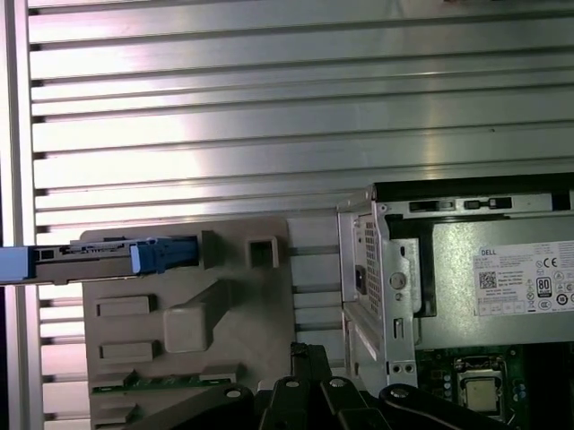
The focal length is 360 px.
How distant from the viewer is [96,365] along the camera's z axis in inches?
14.27

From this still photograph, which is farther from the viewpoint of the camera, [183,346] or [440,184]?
[183,346]

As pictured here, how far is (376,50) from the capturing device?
0.379 m

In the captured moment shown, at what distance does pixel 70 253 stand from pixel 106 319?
0.561ft

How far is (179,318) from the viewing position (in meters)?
0.228

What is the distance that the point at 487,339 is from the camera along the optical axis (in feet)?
0.698

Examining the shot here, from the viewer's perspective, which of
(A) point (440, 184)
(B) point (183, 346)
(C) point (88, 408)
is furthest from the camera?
(C) point (88, 408)

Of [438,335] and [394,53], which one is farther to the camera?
[394,53]

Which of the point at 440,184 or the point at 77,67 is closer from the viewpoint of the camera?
the point at 440,184

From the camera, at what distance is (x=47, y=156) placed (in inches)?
14.98

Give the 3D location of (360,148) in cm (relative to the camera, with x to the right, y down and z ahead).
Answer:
(7.8, -7.6, 37.6)

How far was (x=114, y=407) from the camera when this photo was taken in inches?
14.13

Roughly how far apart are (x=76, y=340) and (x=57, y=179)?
174 millimetres

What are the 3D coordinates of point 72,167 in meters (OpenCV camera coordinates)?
(-0.232, -0.055, 0.379)

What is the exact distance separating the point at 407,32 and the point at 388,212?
272mm

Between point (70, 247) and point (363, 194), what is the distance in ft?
0.624

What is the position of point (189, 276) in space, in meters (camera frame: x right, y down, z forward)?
(-0.101, 0.059, 0.366)

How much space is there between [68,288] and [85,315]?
3.7 centimetres

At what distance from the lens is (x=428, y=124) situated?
37.7 centimetres

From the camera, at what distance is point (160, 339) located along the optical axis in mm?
365

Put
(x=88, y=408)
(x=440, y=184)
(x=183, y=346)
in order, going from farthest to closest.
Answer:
(x=88, y=408) → (x=183, y=346) → (x=440, y=184)

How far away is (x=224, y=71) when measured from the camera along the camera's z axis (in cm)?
38.0

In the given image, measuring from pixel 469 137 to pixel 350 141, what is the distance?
0.419 feet
